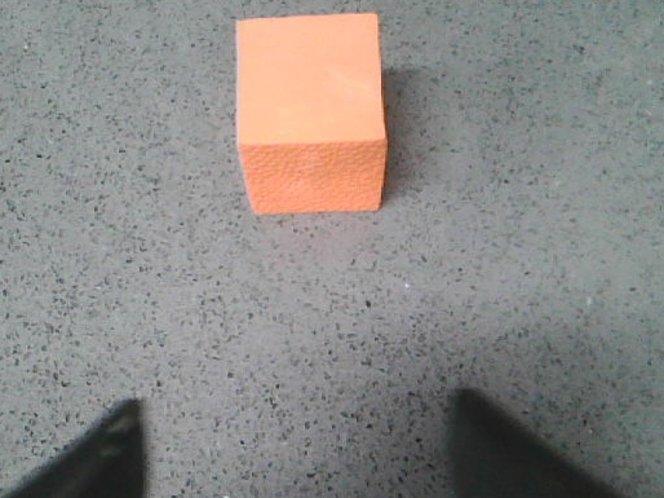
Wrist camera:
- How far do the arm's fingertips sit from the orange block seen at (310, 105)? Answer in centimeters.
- 16.7 cm.
